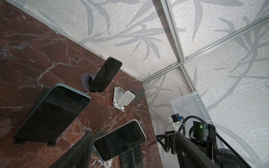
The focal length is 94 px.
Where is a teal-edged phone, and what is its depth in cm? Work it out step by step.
Location: (51, 113)
Edges: (35, 104), (65, 129)
Size in pixels = sqrt((65 - 35)^2 + (129 - 104)^2) = 39 px
Actual size ≈ 7.8 cm
Depth = focal length * actual size / size in pixels = 94 * 7.8 / 39 = 18.8 cm
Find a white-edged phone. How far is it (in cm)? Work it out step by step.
Location: (120, 139)
Edges: (98, 151), (141, 129)
Size in pixels = sqrt((141 - 98)^2 + (151 - 129)^2) = 48 px
Actual size ≈ 14.4 cm
Depth = focal length * actual size / size in pixels = 94 * 14.4 / 48 = 28.2 cm
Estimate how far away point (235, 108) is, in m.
0.55
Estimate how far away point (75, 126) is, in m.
0.29
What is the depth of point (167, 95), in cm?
79.1
